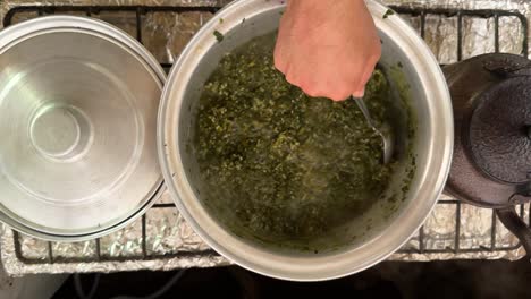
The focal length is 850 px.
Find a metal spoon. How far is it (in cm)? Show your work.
Location: (379, 130)
Edges: (353, 96), (392, 155)
Size in pixels = sqrt((392 - 353)^2 + (155 - 96)^2) = 71 px
Physical size ≈ 6.8 cm
Distance from the camera = focal length * physical size / size in pixels = 850 * 6.8 / 71 = 81.4 cm
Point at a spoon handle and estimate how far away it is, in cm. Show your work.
Location: (364, 110)
Edges: (353, 96), (374, 128)
Size in pixels = sqrt((374 - 353)^2 + (128 - 96)^2) = 38 px
Physical size ≈ 3.6 cm
Distance from the camera = focal length * physical size / size in pixels = 850 * 3.6 / 38 = 80.5 cm
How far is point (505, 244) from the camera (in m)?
0.942
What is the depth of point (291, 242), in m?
0.809
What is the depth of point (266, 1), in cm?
75.0
